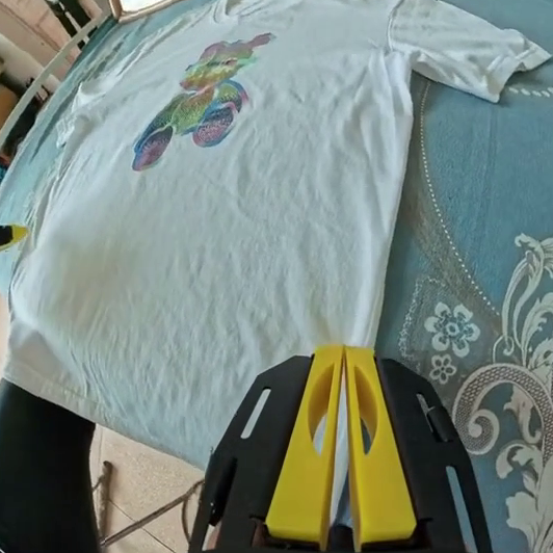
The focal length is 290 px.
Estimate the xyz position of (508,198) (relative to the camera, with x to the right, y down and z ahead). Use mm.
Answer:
(186, -80, 194)

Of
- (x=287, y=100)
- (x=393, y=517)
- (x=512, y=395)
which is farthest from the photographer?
(x=287, y=100)

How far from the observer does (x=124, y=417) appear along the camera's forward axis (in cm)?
25.3

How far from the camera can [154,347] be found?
0.257 metres

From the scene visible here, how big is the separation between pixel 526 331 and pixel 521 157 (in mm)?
167

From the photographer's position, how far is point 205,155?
321 millimetres

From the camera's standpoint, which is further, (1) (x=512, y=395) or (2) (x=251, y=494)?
(1) (x=512, y=395)

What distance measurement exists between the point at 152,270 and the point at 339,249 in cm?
18.5

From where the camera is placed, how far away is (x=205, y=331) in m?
0.242

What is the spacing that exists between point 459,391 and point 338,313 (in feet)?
0.342

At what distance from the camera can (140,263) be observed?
0.301m

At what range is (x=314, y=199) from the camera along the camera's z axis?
248mm

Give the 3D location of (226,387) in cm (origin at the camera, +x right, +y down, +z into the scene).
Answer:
(-4.2, 8.4, 21.8)

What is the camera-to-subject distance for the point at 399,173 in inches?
8.97

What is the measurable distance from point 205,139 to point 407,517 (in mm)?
376

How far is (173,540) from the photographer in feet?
2.507

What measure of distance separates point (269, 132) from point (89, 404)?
0.343 meters

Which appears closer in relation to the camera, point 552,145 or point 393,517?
point 393,517

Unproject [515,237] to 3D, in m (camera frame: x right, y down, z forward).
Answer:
(0.183, -0.044, 0.182)

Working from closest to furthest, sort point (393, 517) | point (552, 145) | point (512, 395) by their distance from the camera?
point (393, 517) < point (512, 395) < point (552, 145)

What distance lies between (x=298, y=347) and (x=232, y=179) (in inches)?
7.10

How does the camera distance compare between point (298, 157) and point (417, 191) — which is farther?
point (298, 157)

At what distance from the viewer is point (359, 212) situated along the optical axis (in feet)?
0.751
